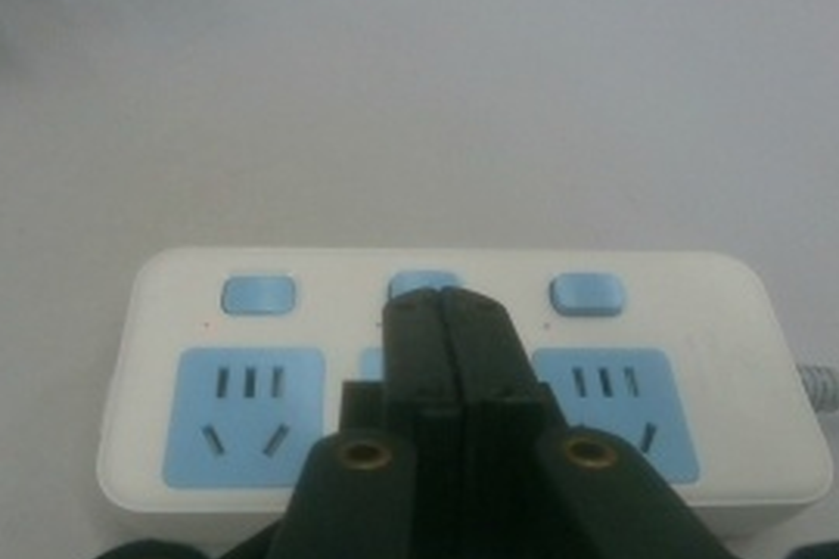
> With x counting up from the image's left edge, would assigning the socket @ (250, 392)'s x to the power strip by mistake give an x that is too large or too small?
too small
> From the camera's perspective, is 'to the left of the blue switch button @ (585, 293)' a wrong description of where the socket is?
no
